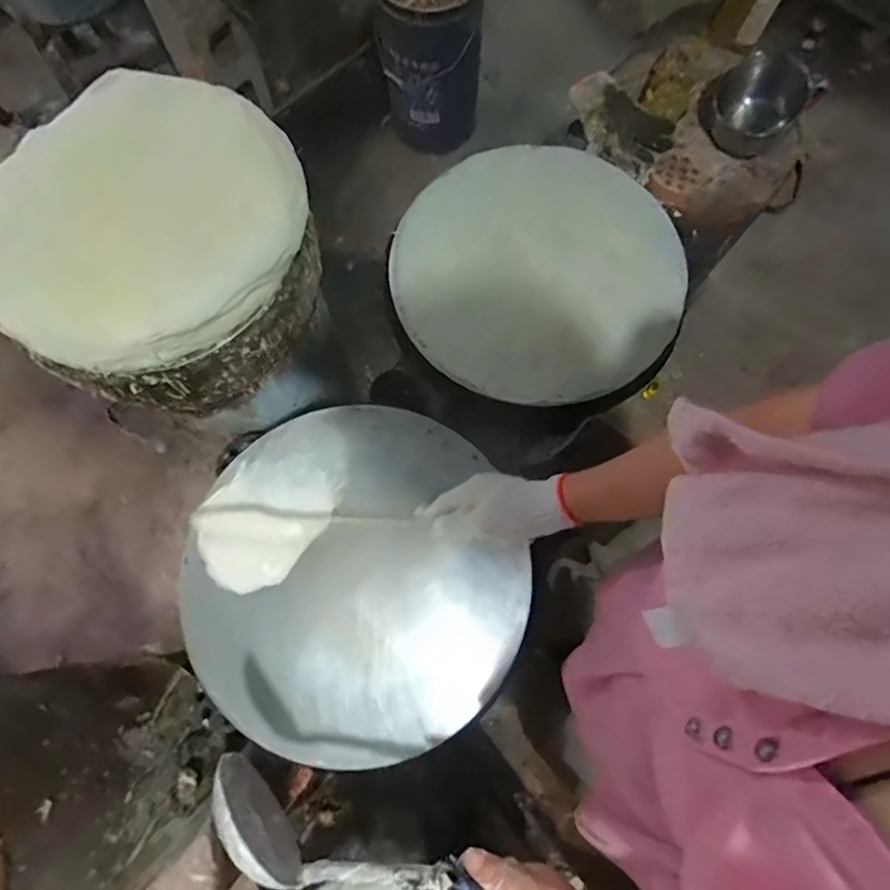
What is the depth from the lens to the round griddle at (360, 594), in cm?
58.5
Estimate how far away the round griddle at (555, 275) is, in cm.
69.1
